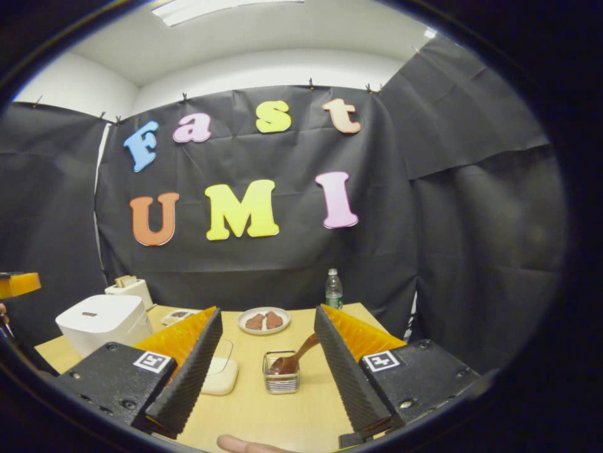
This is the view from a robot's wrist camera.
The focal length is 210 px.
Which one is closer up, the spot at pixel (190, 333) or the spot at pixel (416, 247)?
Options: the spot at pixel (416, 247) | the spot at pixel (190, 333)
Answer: the spot at pixel (190, 333)
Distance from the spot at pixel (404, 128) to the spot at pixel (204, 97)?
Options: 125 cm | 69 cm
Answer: 125 cm
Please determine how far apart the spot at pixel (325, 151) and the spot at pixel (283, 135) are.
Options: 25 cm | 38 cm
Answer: 25 cm
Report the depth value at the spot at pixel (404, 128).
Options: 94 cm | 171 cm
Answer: 94 cm
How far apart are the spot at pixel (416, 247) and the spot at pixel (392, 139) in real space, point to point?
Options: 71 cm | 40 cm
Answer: 71 cm
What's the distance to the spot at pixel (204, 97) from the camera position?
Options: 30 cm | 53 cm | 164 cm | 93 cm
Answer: 93 cm
